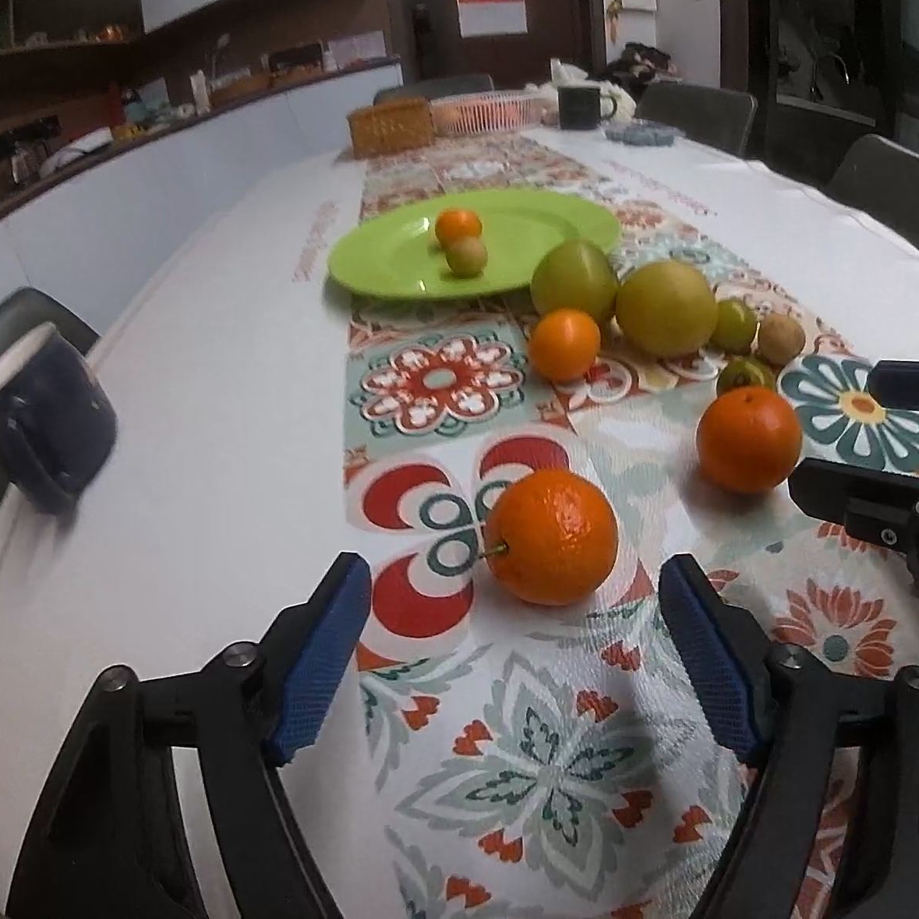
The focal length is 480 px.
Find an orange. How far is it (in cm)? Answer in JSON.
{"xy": [552, 533], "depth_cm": 12.8}
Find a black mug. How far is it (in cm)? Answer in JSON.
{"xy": [578, 100], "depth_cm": 77.6}
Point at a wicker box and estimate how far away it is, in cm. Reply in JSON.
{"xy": [401, 125], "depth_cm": 75.6}
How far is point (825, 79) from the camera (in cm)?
180.0
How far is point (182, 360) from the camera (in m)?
0.293
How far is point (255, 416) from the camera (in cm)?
23.4
